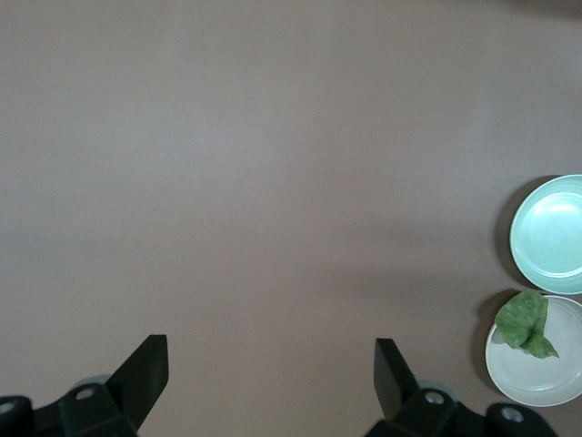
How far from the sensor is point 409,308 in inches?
24.28

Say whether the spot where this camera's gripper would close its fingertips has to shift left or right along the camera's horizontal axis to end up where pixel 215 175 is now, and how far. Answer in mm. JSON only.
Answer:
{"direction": "left", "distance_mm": 124}

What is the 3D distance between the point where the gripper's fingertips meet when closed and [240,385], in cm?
53.7

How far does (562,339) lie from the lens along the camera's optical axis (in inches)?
23.94

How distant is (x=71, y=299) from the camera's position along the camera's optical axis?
630 mm

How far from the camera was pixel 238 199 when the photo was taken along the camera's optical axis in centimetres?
60.4

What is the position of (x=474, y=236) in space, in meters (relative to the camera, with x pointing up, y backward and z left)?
(-0.024, -0.601, -0.309)

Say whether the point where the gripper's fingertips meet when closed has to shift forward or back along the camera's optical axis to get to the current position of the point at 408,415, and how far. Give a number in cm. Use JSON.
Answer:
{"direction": "back", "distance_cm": 6.9}

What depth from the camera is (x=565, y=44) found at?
1.852 feet

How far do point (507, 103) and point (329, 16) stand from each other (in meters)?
0.33

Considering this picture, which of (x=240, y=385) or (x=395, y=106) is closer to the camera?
(x=395, y=106)

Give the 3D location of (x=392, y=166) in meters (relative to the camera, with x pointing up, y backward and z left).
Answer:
(0.094, -0.592, -0.166)

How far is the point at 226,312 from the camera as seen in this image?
0.63 meters

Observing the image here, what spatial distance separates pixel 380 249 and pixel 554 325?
32.9 cm

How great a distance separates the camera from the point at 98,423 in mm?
87

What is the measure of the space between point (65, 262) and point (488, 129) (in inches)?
30.21

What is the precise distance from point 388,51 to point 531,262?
42.6cm

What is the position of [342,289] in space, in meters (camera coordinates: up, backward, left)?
(-0.118, -0.616, -0.085)

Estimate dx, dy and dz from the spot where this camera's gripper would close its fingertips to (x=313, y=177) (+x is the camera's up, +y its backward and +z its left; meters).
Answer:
(0.137, -0.433, -0.043)

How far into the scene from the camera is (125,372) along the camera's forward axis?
0.12 meters

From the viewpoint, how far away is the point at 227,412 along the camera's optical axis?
646mm

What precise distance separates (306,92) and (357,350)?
45.4 cm

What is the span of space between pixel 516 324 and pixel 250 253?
0.46 m

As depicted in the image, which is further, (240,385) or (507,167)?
(240,385)
